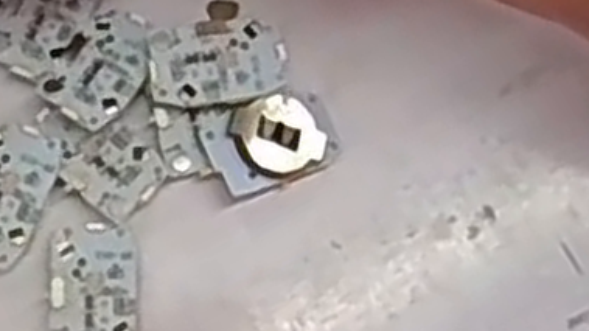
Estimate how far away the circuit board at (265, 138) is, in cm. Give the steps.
Endpoints: (207, 160), (330, 120)
Physical size ≈ 2.8 cm
Size in pixels = √((330 - 207)² + (160 - 120)²) = 129 px
Focal length ≈ 1210 px
Depth = focal length × physical size / size in pixels = 1210 × 2.8 / 129 = 26.3 cm
